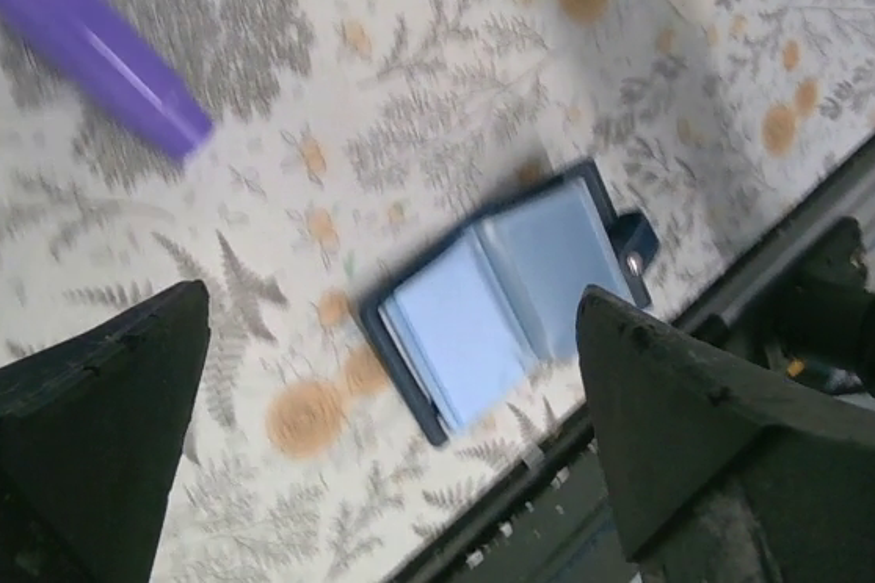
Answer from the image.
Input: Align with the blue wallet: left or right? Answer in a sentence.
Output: Compared with the jaws, the blue wallet is off to the right.
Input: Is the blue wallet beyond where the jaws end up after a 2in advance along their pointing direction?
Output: yes
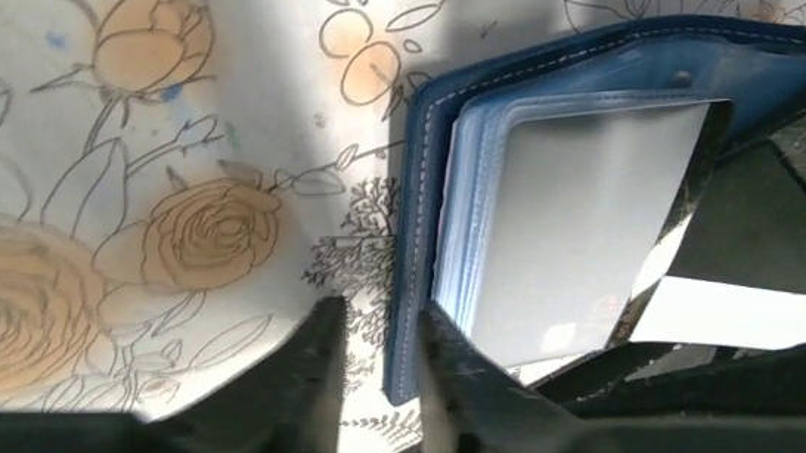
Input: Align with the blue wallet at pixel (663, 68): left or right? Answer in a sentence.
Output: Compared with the jaws, the blue wallet at pixel (663, 68) is off to the right.
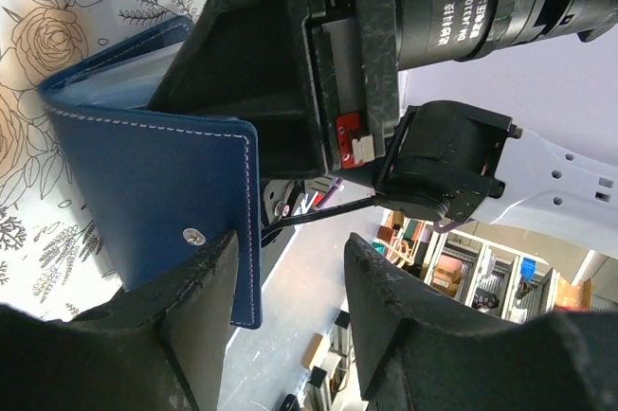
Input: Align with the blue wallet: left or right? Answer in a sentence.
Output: Compared with the jaws, the blue wallet is off to the left.
